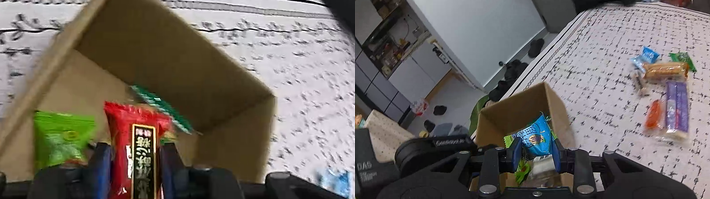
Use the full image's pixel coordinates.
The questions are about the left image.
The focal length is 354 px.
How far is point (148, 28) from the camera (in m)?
0.249
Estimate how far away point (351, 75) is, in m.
0.546
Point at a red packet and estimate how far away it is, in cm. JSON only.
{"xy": [137, 173], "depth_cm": 13.2}
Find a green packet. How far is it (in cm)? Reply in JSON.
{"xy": [61, 138], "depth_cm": 22.9}
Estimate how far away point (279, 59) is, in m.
0.452
